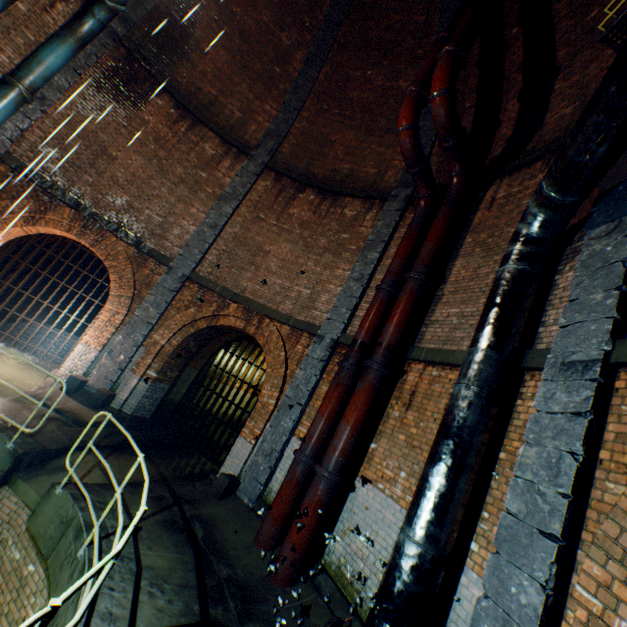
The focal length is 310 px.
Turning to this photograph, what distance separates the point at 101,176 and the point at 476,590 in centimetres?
1253

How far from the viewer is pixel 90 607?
10.9 feet

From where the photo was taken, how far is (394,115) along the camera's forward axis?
35.8ft

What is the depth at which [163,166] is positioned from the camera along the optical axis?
10.4 metres

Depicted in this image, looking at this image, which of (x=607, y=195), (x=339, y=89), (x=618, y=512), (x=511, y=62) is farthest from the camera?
(x=339, y=89)

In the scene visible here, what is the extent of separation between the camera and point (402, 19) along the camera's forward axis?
10.5m

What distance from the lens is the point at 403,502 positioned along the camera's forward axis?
4887 mm

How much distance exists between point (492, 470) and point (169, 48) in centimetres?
1433

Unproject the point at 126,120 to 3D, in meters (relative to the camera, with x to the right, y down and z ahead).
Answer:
(-5.87, -6.09, 9.86)

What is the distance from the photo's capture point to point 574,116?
647cm

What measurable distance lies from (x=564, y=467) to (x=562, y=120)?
734cm

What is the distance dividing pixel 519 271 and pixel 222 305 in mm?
7794

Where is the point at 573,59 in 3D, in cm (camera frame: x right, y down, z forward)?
(586, -572, 706)

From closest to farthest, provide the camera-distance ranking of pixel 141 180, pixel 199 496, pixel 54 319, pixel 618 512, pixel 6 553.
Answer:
pixel 618 512, pixel 6 553, pixel 199 496, pixel 141 180, pixel 54 319

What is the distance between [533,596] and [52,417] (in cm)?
901

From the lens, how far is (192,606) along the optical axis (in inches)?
159

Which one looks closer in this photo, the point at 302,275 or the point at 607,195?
the point at 607,195

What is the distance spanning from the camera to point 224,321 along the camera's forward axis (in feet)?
32.0

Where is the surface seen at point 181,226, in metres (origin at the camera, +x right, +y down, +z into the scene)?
(-4.38, -2.88, 10.43)

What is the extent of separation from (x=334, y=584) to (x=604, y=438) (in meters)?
4.38

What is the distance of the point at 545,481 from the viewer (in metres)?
3.12

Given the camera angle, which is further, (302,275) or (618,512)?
(302,275)

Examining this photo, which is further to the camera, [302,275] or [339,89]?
[339,89]
